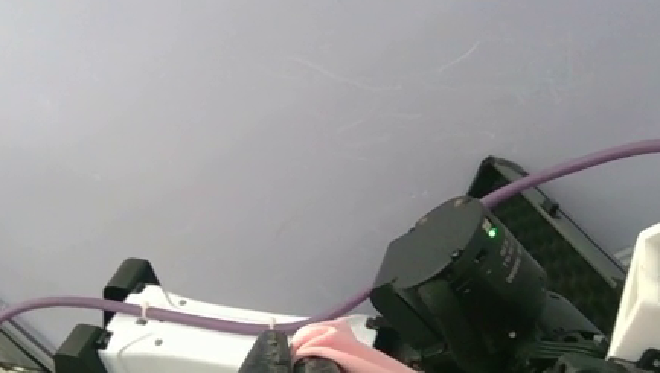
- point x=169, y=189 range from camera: 83.2cm
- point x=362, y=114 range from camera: 78.8cm
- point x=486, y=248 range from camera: 28.8cm
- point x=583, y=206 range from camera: 84.5cm
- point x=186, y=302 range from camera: 44.1cm
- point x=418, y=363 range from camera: 33.4cm
